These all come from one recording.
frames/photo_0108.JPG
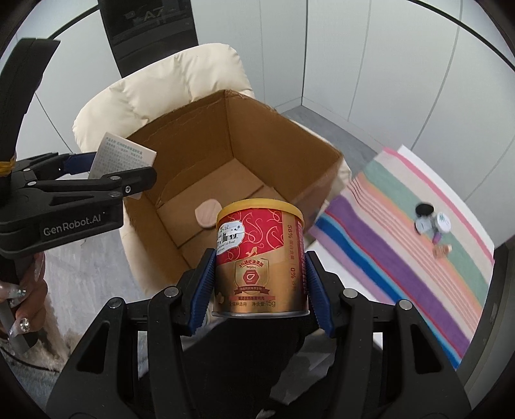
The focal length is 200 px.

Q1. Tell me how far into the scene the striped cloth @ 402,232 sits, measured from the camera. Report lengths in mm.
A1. 365mm or so.

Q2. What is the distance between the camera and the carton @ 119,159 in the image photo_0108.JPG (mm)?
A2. The carton @ 119,159 in the image photo_0108.JPG sits about 128mm away.

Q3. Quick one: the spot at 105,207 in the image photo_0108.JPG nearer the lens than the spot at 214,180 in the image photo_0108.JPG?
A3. yes

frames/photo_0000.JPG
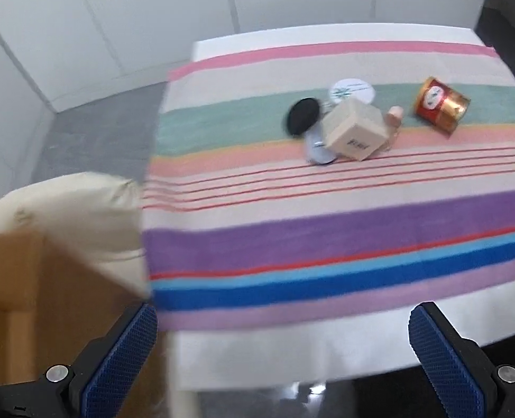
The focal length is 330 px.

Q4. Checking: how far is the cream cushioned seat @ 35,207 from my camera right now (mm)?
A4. About 333mm.

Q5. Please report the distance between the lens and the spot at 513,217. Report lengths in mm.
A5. I'd say 306mm.

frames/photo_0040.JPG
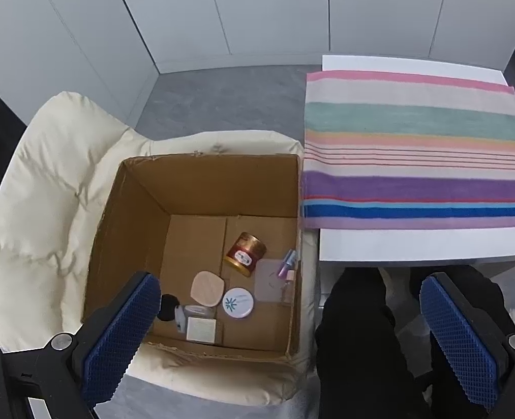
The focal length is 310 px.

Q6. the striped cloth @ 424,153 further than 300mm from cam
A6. yes

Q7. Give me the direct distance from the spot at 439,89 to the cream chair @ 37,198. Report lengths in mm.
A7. Looks like 929mm.

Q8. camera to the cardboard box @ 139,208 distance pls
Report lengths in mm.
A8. Approximately 552mm.

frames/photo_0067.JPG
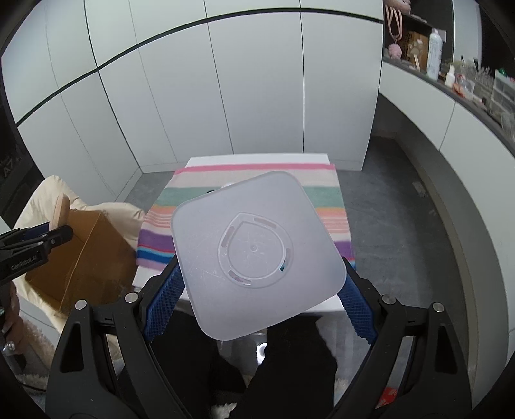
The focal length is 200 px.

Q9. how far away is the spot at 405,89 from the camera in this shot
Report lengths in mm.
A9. I'd estimate 580mm.

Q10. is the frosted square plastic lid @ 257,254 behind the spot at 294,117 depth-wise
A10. no

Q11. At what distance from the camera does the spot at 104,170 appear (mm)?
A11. The camera is 1121mm from the spot at 104,170.

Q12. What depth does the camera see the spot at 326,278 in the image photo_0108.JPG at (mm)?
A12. It's roughly 85mm from the lens.

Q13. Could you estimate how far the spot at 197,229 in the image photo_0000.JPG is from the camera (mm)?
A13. It's about 359mm away.

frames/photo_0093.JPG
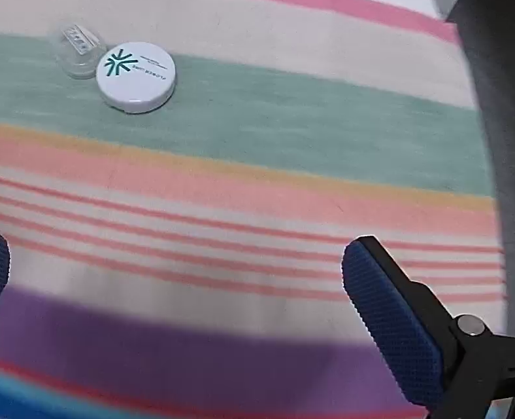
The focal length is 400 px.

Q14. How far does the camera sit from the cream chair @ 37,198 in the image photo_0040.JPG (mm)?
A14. It's about 482mm away.

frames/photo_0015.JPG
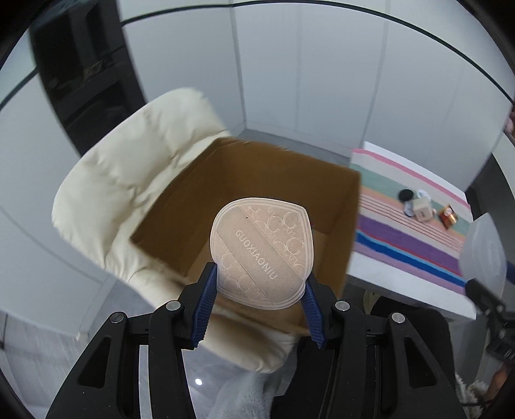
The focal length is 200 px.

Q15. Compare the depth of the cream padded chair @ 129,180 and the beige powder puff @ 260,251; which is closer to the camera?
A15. It's the beige powder puff.

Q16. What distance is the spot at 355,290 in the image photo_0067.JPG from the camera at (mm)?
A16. 82mm.

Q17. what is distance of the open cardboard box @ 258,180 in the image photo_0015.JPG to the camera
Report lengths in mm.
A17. Around 447mm.

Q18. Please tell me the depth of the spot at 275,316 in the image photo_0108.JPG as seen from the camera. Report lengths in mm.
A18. That's 80mm.

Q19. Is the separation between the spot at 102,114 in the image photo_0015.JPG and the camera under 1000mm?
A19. yes

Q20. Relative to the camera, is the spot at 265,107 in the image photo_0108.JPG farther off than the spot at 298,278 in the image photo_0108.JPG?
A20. yes

